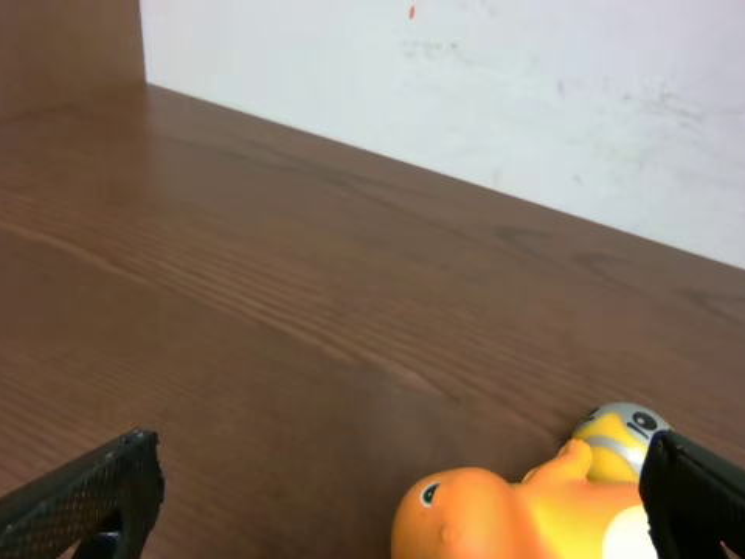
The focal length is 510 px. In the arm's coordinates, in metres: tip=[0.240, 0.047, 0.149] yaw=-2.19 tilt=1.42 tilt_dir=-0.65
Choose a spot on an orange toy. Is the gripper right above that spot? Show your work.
Orange toy: pixel (472, 517)
Spot straight below the gripper: below the image
Offset right in the image ~ 0.052 m
Offset up in the image ~ 0.049 m
Image right, in the arm's axes = (cos(yaw), sin(yaw)) = (cos(-2.19), sin(-2.19)) = (-0.580, -0.814)
Image up, in the arm's axes = (-sin(yaw), cos(yaw)) = (0.814, -0.580)
Move = offset right * image right + offset up * image up = 0.052 * (-0.580, -0.814) + 0.049 * (0.814, -0.580) = (0.010, -0.071) m
Goal = tip + move = (0.240, 0.047) + (0.010, -0.071) = (0.250, -0.024) m
Distance to move = sqrt(0.010**2 + (-0.071)**2) = 0.072 m
Lined up (within 0.02 m)? 0.072 >= 0.02, so no
